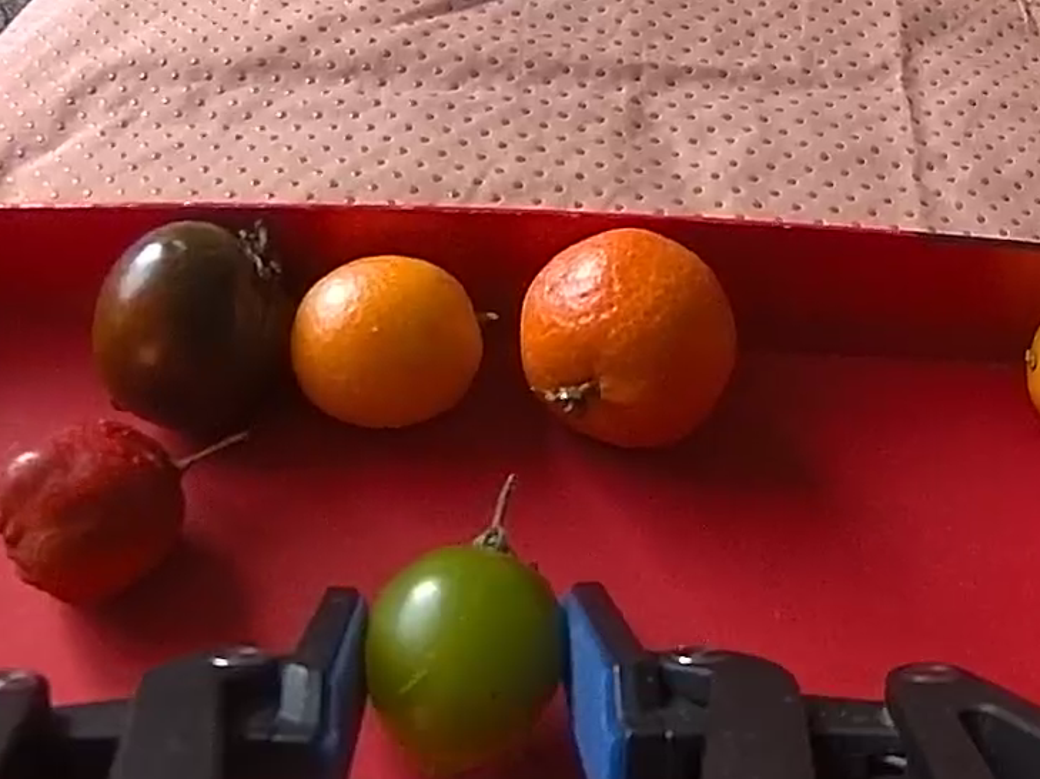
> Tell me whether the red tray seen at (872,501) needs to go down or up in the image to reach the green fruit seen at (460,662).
down
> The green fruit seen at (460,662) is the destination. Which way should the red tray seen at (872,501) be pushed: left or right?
left
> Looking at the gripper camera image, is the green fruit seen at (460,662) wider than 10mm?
yes
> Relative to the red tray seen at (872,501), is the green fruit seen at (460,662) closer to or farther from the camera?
closer
